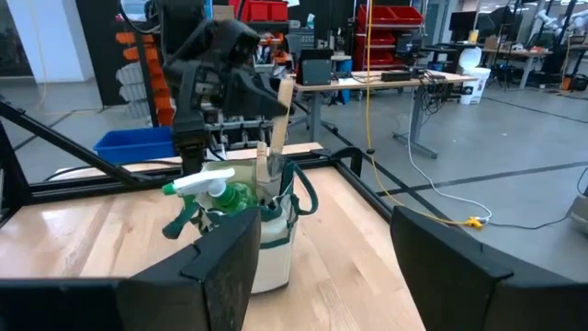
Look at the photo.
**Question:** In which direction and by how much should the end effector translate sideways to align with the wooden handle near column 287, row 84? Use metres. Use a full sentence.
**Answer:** The lateral offset of the wooden handle near column 287, row 84 from the gripper fingertips is 0.021 m to the left.

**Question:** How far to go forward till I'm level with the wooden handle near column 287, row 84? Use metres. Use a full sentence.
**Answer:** The forward offset of the wooden handle near column 287, row 84 from the gripper's fingertips along the tool axis is 0.282 m.

